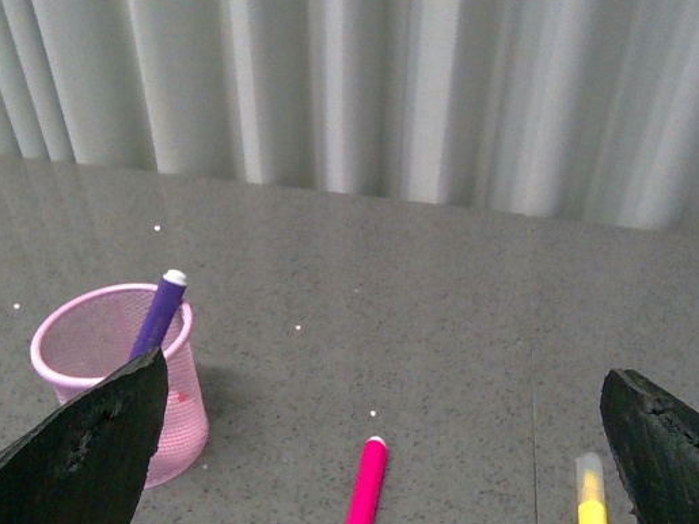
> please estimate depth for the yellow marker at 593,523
The estimated depth of the yellow marker at 593,523 from the camera is 0.302 m.
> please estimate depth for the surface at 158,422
The estimated depth of the surface at 158,422 from the camera is 0.097 m.
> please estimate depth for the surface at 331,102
The estimated depth of the surface at 331,102 from the camera is 0.656 m.
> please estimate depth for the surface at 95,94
The estimated depth of the surface at 95,94 from the camera is 0.723 m.
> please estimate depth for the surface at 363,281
The estimated depth of the surface at 363,281 from the camera is 0.523 m.
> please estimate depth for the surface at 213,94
The estimated depth of the surface at 213,94 from the camera is 0.701 m.
